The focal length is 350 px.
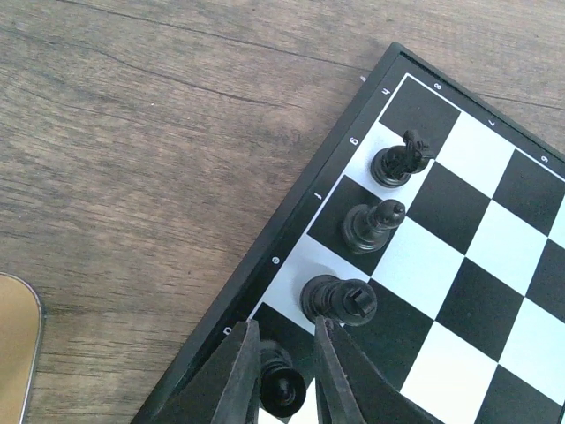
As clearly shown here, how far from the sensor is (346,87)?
7.07 inches

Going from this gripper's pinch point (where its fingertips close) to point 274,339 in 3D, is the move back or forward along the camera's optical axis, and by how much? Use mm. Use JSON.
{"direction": "forward", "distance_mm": 34}

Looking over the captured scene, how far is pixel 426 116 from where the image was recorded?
6.41 inches

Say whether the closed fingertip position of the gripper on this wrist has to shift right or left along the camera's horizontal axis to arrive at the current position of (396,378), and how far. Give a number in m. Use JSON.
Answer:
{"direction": "right", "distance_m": 0.042}

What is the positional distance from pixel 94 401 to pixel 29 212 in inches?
3.18

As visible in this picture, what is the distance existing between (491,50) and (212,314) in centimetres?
21.1

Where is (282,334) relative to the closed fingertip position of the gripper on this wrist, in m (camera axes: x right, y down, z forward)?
(-0.002, 0.010, 0.035)

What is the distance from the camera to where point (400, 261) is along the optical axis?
0.144 meters

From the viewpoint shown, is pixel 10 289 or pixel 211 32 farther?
pixel 211 32

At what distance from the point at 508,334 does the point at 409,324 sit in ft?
0.146

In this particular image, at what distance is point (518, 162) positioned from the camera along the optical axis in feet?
0.541

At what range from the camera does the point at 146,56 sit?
16.7 centimetres

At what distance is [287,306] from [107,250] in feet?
0.258

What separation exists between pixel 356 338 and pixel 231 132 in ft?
0.350

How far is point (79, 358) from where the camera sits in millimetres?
133

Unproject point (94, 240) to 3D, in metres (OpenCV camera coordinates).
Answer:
(-0.080, 0.011, 0.144)

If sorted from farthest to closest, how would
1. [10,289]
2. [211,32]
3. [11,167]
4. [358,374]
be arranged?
[211,32], [11,167], [10,289], [358,374]

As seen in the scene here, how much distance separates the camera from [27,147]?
0.149 m

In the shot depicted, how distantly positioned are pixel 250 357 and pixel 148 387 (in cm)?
8.5

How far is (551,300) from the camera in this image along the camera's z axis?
0.150 metres

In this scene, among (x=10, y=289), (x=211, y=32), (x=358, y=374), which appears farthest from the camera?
(x=211, y=32)

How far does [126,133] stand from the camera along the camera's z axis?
156mm

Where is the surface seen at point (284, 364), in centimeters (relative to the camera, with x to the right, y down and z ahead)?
(0.0, 4.7, 10.8)

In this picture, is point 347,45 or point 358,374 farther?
point 347,45

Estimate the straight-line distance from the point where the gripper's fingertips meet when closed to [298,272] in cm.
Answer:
4.3

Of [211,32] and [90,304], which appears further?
[211,32]

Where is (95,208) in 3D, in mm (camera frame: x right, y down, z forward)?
(-81, -3, 147)
